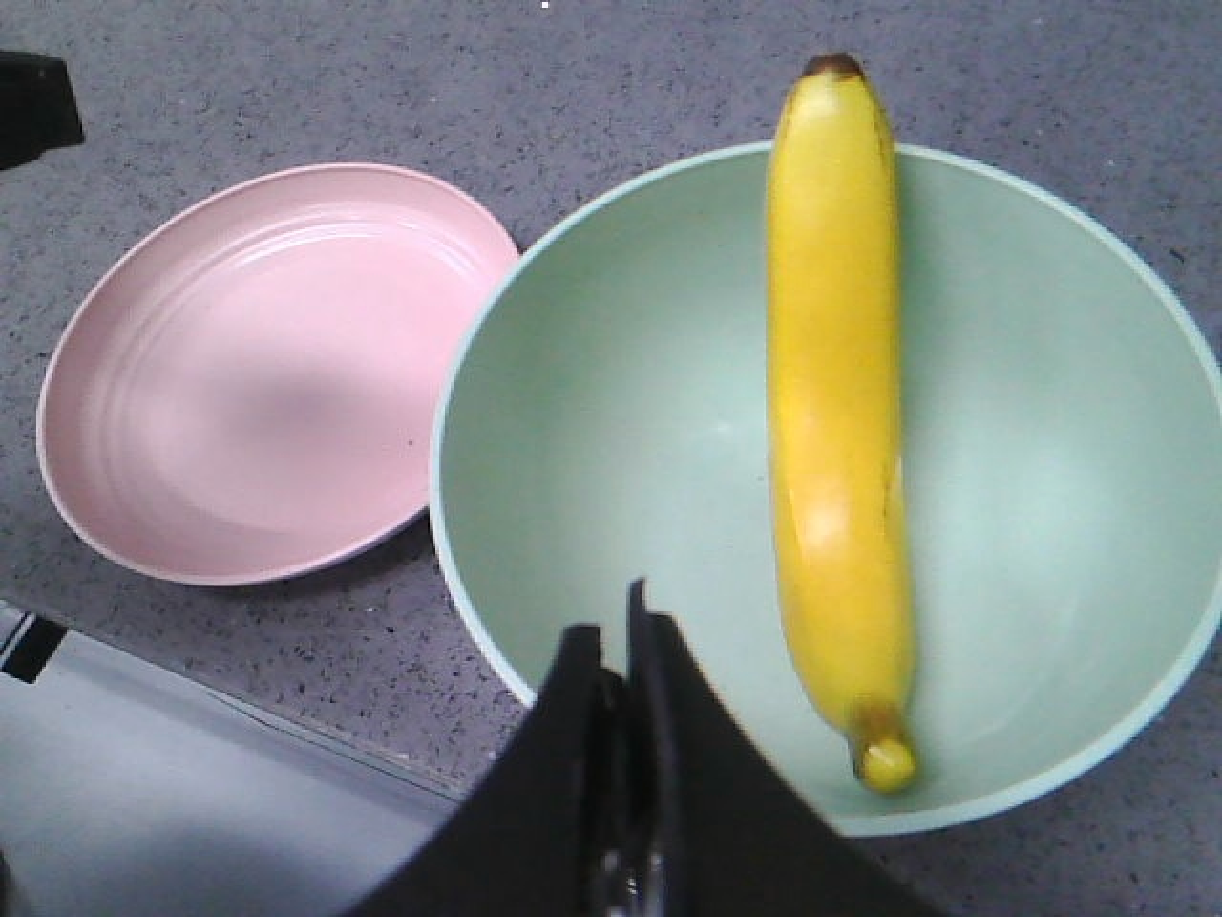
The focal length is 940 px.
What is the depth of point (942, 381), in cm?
31.0
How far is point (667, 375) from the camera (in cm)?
32.5
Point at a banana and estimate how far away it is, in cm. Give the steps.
Pixel: (833, 211)
Endpoints: (823, 58), (849, 741)
Apparent size = √((849 − 823)² + (741 − 58)²) = 683 px
Physical size ≈ 18.3 cm
Distance from the camera = focal length × physical size ÷ apparent size = 940 × 18.3 ÷ 683 = 25.2 cm
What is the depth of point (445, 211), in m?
0.401
